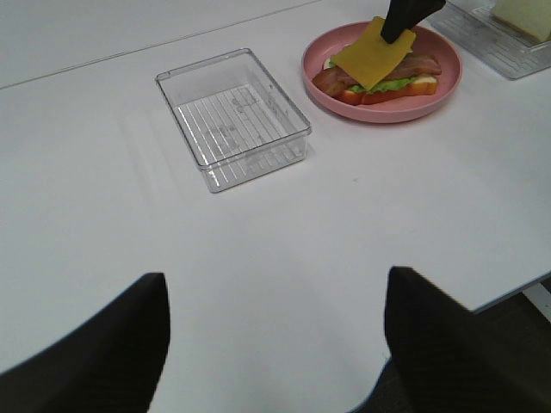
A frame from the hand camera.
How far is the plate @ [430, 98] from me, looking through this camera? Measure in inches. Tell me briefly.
Close to 21.7 inches.
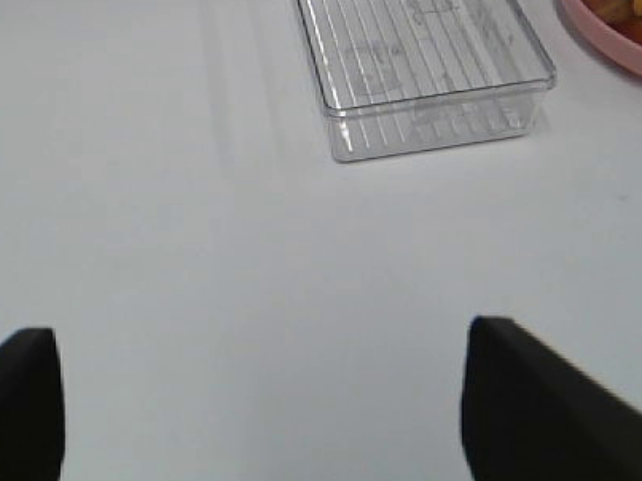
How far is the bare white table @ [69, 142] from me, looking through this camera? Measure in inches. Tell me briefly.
Close to 19.2 inches.
